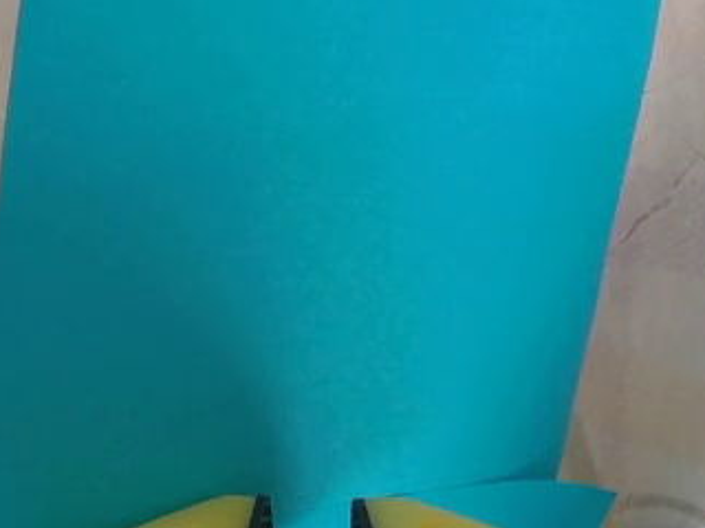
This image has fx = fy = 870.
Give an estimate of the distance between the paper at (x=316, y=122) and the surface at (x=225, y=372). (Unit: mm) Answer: 27 mm.
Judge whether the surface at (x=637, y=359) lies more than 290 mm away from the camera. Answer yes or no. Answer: No.
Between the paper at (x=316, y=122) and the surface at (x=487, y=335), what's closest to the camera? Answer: The paper at (x=316, y=122).
